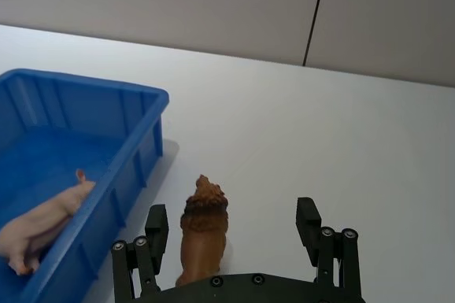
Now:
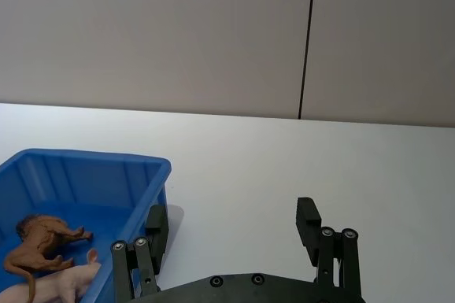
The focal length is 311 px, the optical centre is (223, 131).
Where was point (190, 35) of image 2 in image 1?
out of view
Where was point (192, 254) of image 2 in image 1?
[185, 187]
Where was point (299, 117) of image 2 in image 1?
[304, 64]
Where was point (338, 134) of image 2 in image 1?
[341, 84]
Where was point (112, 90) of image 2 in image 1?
[108, 18]
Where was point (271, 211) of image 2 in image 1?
[266, 153]
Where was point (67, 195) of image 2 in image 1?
[59, 121]
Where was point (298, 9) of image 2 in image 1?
out of view
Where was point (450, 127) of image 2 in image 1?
out of view
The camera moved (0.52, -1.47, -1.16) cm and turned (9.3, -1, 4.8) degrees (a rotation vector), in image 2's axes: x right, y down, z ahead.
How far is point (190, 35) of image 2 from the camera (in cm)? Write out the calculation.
Match in image 1: out of view, so can't triangulate
Estimated depth ≈ 52.6 cm
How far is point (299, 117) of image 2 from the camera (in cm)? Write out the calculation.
Match in image 1: (304, 64)
Lens distortion: small
With the camera's turn undone = (304, 64) rotated by (-9.3, 1, -4.8) degrees = (304, 109)
Parallax in y = 109 − 117 = -8 px, too small to triangulate
Estimated depth ≈ 57.8 cm
